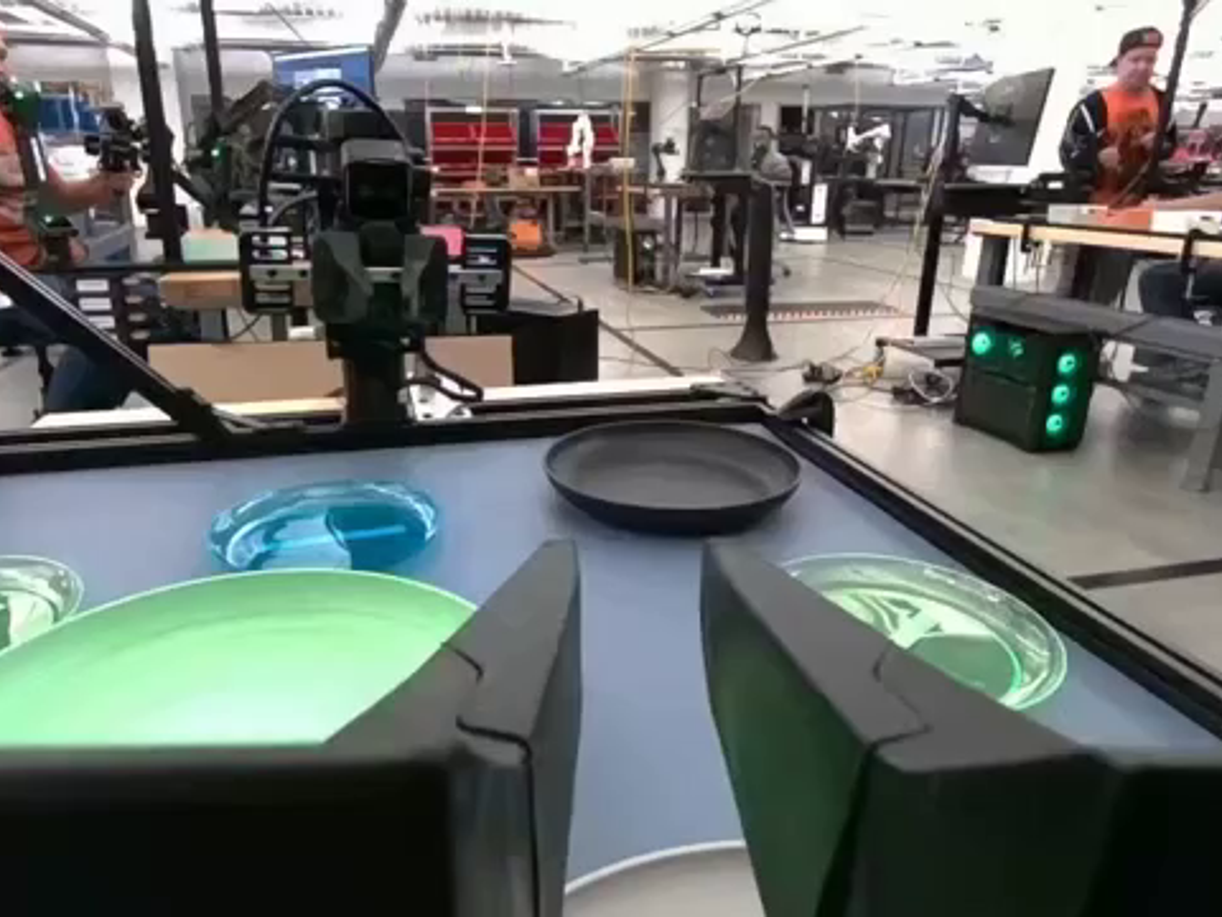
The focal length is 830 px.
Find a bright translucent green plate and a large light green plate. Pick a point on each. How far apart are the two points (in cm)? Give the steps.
Bright translucent green plate: at (940, 612), depth ~ 45.5 cm
Large light green plate: at (248, 658), depth ~ 39.9 cm
Difference across the image ~ 36.2 cm
Depth difference = 45.5 - 39.9 = 5.6 cm
Distance = sqrt(difference across the image**2 + depth difference**2) = sqrt(36.2**2 + 5.6**2) = 36.6 cm
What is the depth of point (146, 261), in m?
1.952
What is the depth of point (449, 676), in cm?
6.9
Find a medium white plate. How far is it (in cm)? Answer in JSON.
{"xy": [691, 880], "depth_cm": 27.1}
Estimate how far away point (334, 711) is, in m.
0.371
